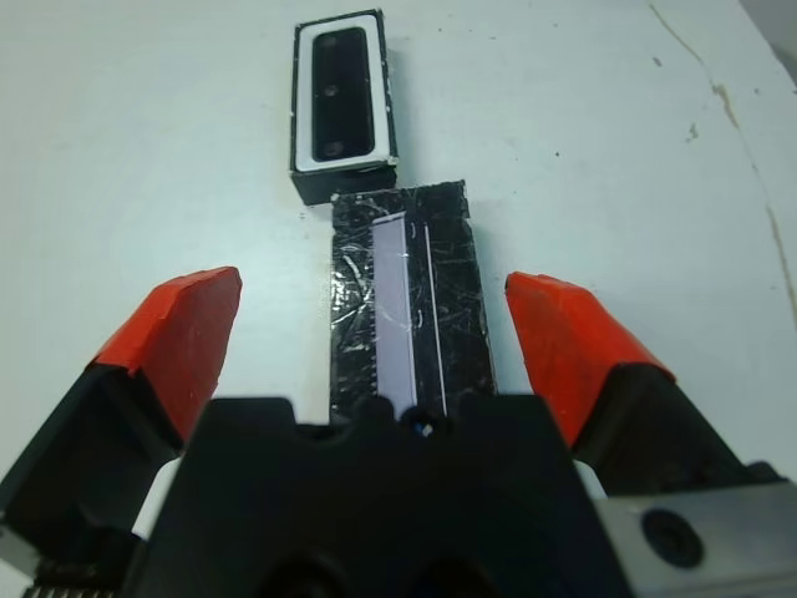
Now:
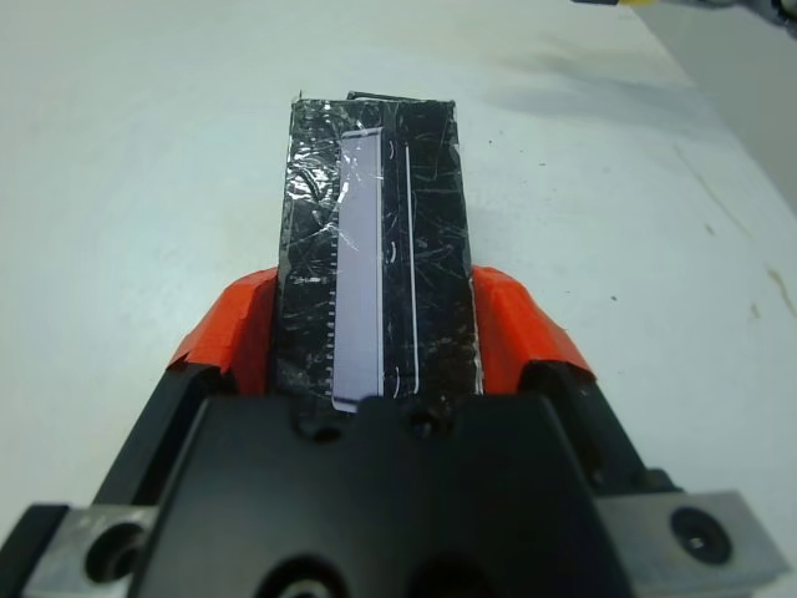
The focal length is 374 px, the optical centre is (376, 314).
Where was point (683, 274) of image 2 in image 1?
[627, 117]
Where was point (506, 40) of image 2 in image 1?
out of view
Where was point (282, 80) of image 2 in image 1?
[227, 22]
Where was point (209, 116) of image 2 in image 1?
[176, 84]
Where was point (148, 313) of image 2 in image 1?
[187, 269]
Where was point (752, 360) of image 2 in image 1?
[688, 185]
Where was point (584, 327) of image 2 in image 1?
[528, 193]
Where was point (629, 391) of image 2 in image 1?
[565, 239]
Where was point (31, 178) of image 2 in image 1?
[62, 188]
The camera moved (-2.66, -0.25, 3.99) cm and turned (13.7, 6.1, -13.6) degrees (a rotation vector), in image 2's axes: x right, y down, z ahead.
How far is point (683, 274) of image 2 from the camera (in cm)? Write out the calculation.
Match in image 1: (627, 117)
Lens distortion: small
Without the rotation = (627, 117) rotated by (-13.7, -6.1, 13.6) degrees = (582, 278)
Parallax in x = 582 - 683 = -101 px
Pixels from centre = 582 - 376 = 206 px
Depth = (focal length * move right - pixels from centre * move ahead) / parallax = (374 * (-2.66) - 206 * 3.99) / (-101) = (-994.84 - 821.94) / (-101) = -1816.78 / (-101) = 18.0 cm
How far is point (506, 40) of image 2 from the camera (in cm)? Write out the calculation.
Match in image 1: out of view, so can't triangulate
Depth ≈ 32.9 cm
